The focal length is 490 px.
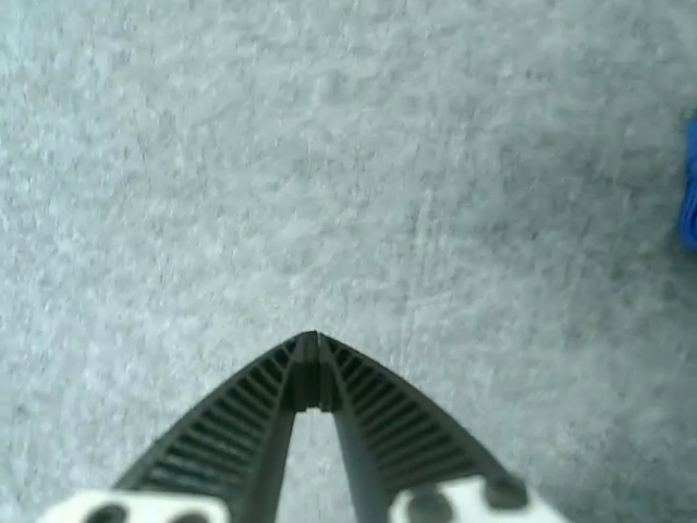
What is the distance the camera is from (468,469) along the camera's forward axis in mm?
82

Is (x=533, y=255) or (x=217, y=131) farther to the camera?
(x=217, y=131)

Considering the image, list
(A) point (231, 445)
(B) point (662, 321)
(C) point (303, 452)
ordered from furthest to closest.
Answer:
(C) point (303, 452), (B) point (662, 321), (A) point (231, 445)

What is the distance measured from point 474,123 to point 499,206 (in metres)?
0.045

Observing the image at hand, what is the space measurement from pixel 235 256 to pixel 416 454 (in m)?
0.210

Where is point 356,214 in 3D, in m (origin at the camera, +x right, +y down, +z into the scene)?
(0.006, -0.026, 0.266)

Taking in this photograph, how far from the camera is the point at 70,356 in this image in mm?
298

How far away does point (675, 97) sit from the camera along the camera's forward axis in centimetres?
23.8

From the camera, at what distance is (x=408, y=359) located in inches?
10.29

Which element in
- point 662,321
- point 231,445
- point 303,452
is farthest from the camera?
point 303,452

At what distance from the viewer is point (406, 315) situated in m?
0.261

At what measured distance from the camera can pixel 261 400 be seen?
10.5 centimetres

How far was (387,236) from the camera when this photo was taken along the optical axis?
263 mm

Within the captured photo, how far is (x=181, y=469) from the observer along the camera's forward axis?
0.084 metres

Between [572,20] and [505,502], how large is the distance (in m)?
0.251

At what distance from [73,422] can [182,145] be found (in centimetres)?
17.9

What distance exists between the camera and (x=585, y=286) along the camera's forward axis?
0.246 m

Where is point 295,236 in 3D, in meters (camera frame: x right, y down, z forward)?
(-0.028, -0.014, 0.272)

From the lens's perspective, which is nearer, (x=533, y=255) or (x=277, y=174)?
(x=533, y=255)

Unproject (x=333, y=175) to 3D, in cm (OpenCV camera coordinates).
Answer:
(-0.7, -4.7, 26.8)

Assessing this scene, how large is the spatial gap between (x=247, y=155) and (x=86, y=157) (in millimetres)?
101

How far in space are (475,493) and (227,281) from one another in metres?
0.224
